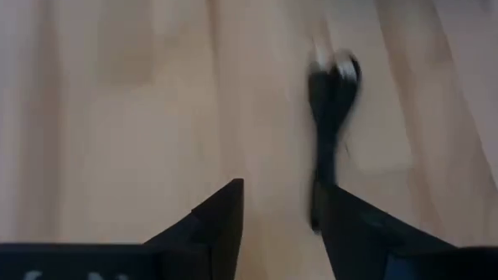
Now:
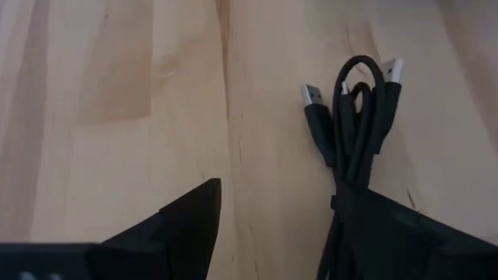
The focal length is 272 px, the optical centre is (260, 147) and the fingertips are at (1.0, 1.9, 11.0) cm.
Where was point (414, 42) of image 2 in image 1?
[358, 34]
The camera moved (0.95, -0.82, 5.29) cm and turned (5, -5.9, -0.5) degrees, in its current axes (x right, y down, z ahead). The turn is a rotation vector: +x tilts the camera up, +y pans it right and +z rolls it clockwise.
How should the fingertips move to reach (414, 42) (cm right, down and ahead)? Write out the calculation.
Match in image 1: (358, 34)
Lens distortion: small
Without the rotation = (358, 34) rotated by (-5, 5.9, 0.5) degrees = (388, 58)
Disparity in x = 388 - 414 = -26 px
Pixels from centre = 388 - 260 = 128 px
Depth = (focal length * move right - pixels from centre * move ahead) / disparity = (272 * 0.95 - 128 * 5.29) / (-26) = (258.4 - 677.12) / (-26) = -418.72 / (-26) = 16.1 cm
Right of the camera ~ 9.3 cm
Down from the camera ~ -6.3 cm
From the fingertips = (right, down, depth) - fingertips = (9.3, -6.3, 16.1) - (1.0, 1.9, 11.0) = (8.3, -8.2, 5.1) cm
Between the fingers? no
